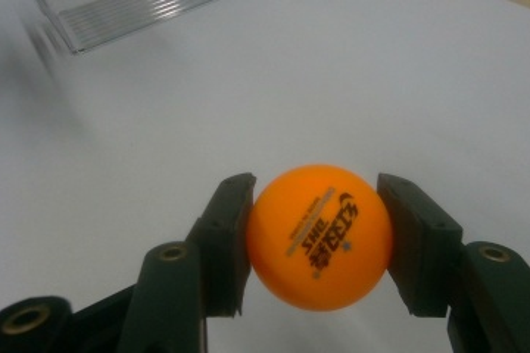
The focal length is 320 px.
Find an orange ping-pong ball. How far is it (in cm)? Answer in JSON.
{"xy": [318, 231], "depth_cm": 7.6}
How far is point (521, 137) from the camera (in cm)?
21.1
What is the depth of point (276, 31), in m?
0.302
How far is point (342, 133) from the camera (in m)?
0.222
